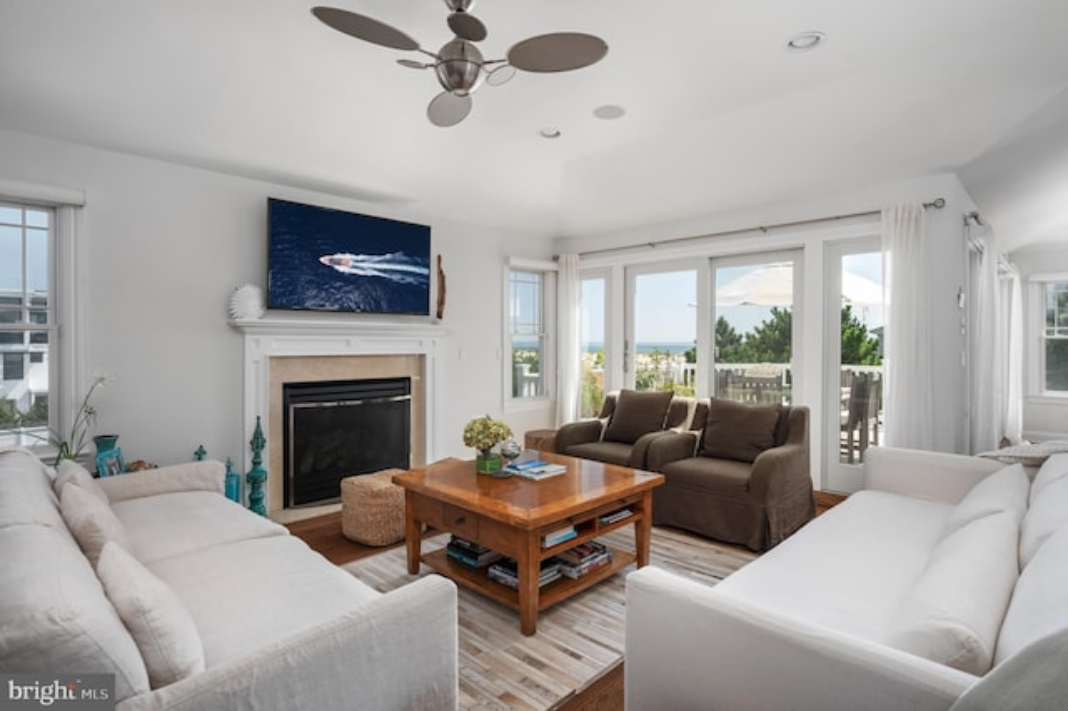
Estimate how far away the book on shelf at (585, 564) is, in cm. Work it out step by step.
Edge pixels: (561, 574), (611, 552)
True span ≈ 26.6 cm
Span in pixels = sqrt((611 - 561)^2 + (574 - 552)^2) = 55 px
Focal length ≈ 550 px
Depth = focal length * true span / span in pixels = 550 * 26.6 / 55 = 266.0 cm
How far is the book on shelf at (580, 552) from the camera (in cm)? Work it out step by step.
Edge pixels: (558, 559), (608, 549)
True span ≈ 25.6 cm
Span in pixels = sqrt((608 - 558)^2 + (559 - 549)^2) = 51 px
Depth = focal length * true span / span in pixels = 550 * 25.6 / 51 = 276.1 cm
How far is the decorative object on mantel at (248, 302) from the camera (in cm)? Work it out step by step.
Edge pixels: (227, 309), (265, 309)
True span ≈ 26.1 cm
Span in pixels = 265 - 227 = 38 px
Depth = focal length * true span / span in pixels = 550 * 26.1 / 38 = 377.8 cm
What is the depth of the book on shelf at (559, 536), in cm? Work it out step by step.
Edge pixels: (541, 544), (576, 531)
True span ≈ 17.2 cm
Span in pixels = sqrt((576 - 541)^2 + (544 - 531)^2) = 37 px
Depth = focal length * true span / span in pixels = 550 * 17.2 / 37 = 255.7 cm
